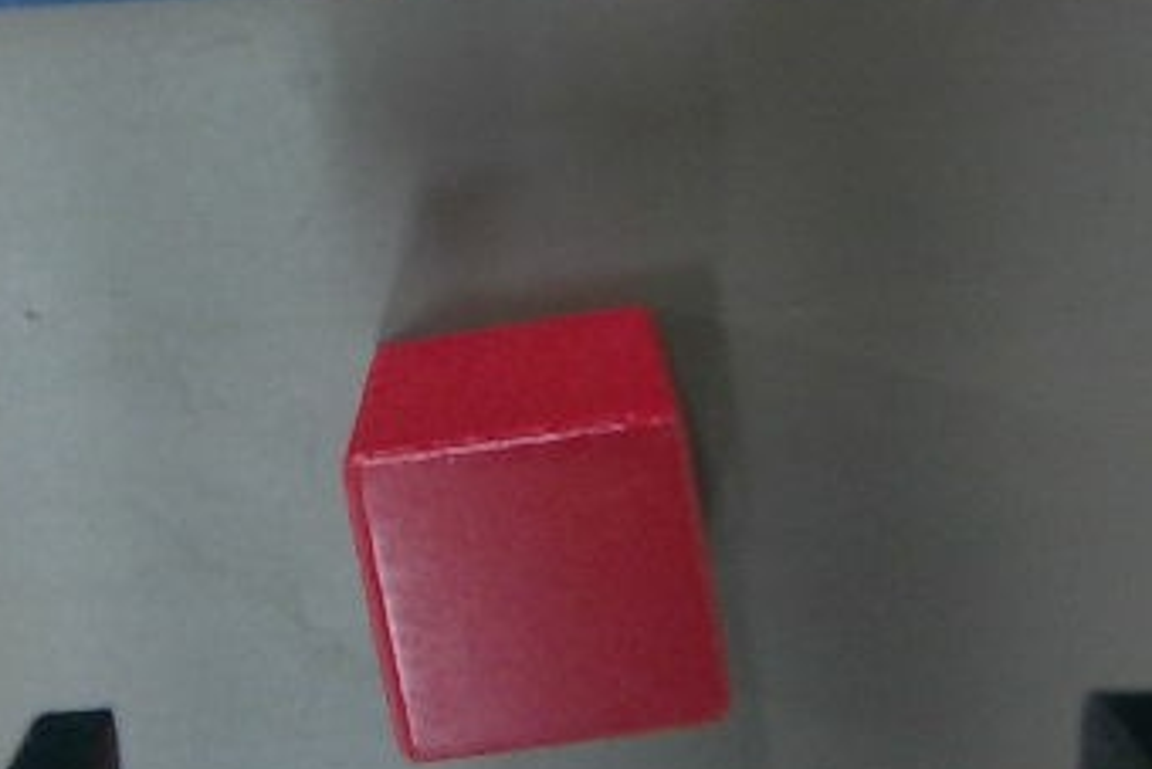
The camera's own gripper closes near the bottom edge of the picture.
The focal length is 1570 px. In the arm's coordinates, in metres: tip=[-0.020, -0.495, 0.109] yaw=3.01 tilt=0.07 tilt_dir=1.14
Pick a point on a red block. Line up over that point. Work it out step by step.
Red block: at (530, 530)
Going straight down, the gripper lands at: (567, 512)
Gap right in the picture ~ -0.005 m
Gap up in the picture ~ -0.003 m
Picture right, in the arm's axes = (cos(yaw), sin(yaw)) = (cos(3.01), sin(3.01)) = (-0.991, 0.131)
Picture up, in the arm's axes = (-sin(yaw), cos(yaw)) = (-0.131, -0.991)
Move = gap right * picture right + gap up * picture up = -0.005 * (-0.991, 0.131) + (-0.003) * (-0.131, -0.991) = (0.005, 0.002) m
Goal = tip + move = (-0.020, -0.495) + (0.005, 0.002) = (-0.015, -0.493) m
Distance to move = sqrt(0.005**2 + 0.002**2) = 0.005 m
Already lined up (within 0.02 m)? 0.005 < 0.02, so yes
